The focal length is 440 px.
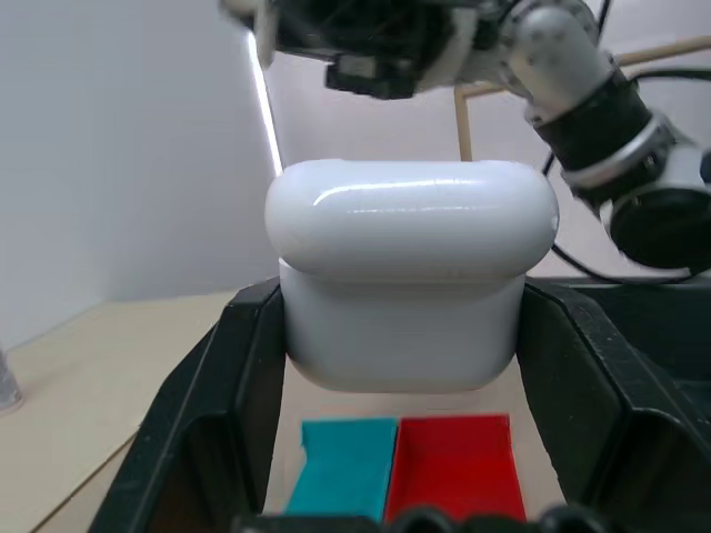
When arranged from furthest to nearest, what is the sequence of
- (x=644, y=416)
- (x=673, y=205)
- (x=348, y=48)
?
(x=673, y=205)
(x=348, y=48)
(x=644, y=416)

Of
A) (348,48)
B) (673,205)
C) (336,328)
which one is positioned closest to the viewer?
(336,328)

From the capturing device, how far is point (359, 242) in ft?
0.242

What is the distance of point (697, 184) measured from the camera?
24.4cm

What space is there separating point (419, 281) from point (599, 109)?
0.231 meters

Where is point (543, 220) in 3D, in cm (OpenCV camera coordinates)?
(3.1, -0.8, 6.9)

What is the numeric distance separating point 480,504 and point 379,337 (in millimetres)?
213

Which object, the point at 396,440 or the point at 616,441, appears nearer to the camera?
the point at 616,441

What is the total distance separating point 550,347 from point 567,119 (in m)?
0.222

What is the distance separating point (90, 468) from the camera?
354 millimetres

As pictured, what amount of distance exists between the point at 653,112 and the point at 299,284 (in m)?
0.274

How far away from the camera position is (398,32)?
0.177 m

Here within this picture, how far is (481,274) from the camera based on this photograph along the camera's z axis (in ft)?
0.251

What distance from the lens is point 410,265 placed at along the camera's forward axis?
7.6 cm

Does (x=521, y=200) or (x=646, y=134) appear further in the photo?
(x=646, y=134)

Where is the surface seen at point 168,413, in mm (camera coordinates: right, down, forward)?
(-25, 20, 60)

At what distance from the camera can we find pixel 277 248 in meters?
0.076

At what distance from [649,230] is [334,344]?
0.840 feet

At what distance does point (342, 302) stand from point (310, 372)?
1.7cm

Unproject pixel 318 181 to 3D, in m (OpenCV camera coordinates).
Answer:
(-0.005, -0.014, 0.069)

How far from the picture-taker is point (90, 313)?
0.824m

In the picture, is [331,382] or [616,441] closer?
[616,441]

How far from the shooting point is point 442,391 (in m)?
0.091
